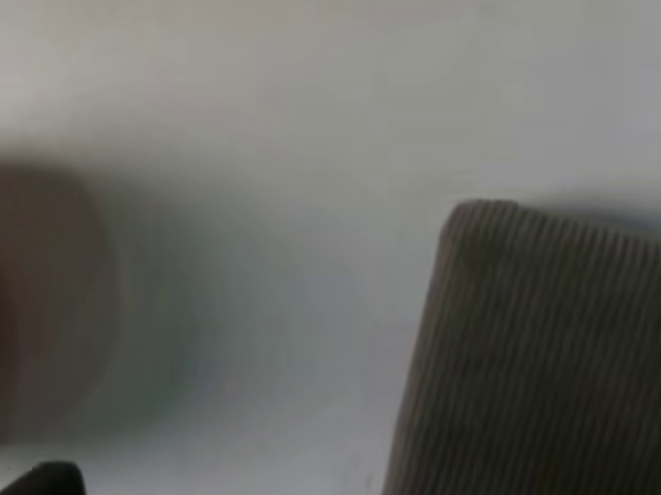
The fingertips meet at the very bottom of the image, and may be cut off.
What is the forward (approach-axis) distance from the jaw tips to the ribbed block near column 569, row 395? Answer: About 1.5 inches.
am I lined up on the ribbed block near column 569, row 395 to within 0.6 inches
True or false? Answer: False.
